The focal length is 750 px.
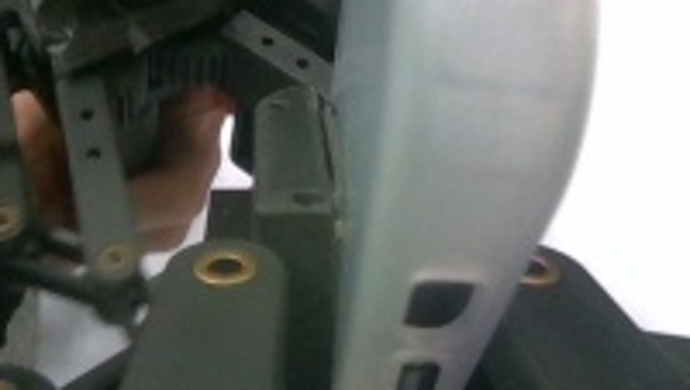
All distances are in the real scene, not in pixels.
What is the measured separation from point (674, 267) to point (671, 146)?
8.0cm

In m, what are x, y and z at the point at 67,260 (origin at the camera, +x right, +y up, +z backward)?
(-0.055, -0.013, -0.144)

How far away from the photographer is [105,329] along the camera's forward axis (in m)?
0.362

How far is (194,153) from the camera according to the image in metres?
0.226

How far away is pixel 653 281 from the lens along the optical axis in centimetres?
34.6

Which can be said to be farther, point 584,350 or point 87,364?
point 87,364

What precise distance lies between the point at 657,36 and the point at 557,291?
448 mm

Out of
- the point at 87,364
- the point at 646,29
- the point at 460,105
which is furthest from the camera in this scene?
the point at 646,29

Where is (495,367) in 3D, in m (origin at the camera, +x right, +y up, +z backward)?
(0.013, -0.015, -0.069)

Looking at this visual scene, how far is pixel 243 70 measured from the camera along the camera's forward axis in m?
0.179

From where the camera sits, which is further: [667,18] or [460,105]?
[667,18]

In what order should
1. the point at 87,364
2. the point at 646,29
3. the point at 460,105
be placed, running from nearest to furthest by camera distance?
the point at 460,105 < the point at 87,364 < the point at 646,29

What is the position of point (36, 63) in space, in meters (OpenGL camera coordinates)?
(-0.074, 0.031, -0.170)

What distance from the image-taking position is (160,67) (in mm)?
182

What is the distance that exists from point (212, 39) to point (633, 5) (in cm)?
39.8

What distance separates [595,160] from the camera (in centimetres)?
40.4

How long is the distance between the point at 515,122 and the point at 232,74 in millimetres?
139

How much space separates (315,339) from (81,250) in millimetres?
81

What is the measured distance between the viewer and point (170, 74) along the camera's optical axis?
0.184m

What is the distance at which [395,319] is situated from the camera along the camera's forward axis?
0.211 feet

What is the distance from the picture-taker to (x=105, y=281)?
5.32 inches

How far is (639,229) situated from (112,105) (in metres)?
0.274

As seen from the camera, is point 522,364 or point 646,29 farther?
point 646,29
